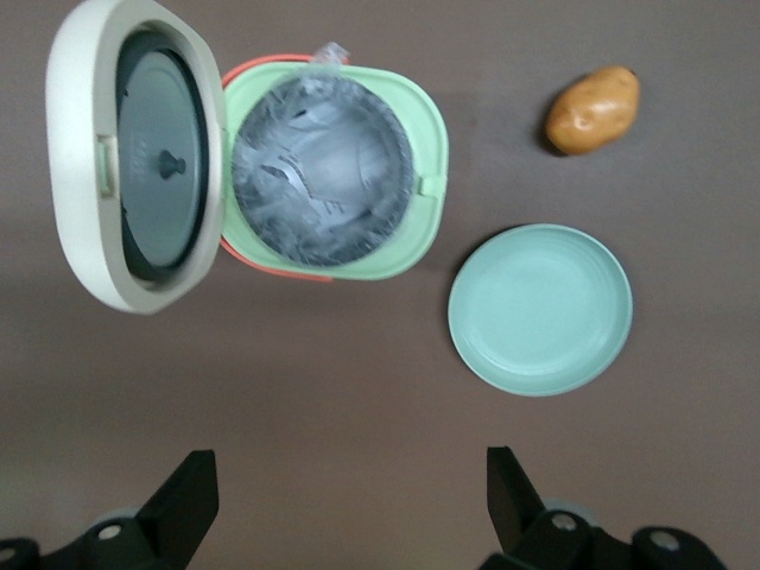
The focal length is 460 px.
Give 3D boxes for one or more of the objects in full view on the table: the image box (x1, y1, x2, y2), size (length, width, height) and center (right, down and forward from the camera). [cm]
- turquoise plate: [449, 224, 633, 395]; [19.5, 19.2, 1.8]; [17.9, 3.1, 51.8] cm

